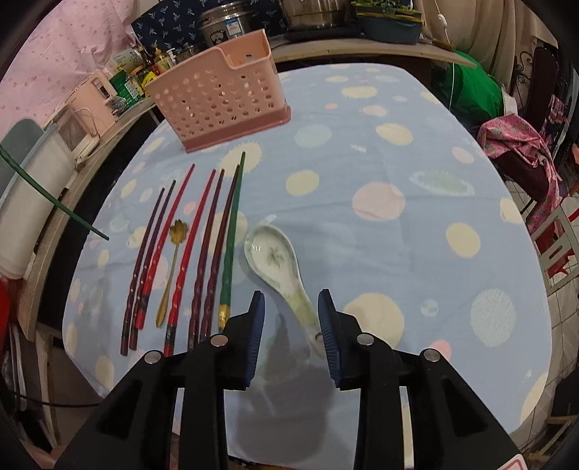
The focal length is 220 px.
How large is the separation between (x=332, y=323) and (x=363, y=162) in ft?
0.596

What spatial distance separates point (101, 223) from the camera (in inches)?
12.37

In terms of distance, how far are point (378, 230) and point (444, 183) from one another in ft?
0.318

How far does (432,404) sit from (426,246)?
140mm

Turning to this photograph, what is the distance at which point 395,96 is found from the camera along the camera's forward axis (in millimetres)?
281

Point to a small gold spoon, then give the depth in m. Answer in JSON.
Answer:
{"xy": [178, 232], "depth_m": 0.226}

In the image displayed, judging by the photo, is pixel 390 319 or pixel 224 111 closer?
pixel 390 319

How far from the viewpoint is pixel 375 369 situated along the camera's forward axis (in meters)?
0.061

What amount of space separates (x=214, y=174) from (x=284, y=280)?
0.182 meters

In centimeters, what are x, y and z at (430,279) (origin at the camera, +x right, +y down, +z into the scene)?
(10.5, 2.7, 14.4)

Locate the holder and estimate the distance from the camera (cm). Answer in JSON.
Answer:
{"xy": [221, 98], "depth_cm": 24.7}

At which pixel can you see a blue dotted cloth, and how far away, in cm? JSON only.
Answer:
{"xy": [398, 217], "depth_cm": 17.5}

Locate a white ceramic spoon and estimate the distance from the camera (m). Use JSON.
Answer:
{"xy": [275, 260], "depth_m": 0.178}

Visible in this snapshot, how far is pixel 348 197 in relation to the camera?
0.198 metres

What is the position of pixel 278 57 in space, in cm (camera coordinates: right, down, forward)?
(-3.5, -51.5, 46.4)

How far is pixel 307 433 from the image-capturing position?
0.112 metres

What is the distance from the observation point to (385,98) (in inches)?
11.08

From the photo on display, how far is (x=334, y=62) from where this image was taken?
19.48 inches

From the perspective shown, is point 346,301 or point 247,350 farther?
point 346,301

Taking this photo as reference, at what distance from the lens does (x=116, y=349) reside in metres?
0.178

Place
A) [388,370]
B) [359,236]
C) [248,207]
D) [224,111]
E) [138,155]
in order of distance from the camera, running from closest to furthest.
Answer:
[388,370] < [359,236] < [248,207] < [224,111] < [138,155]
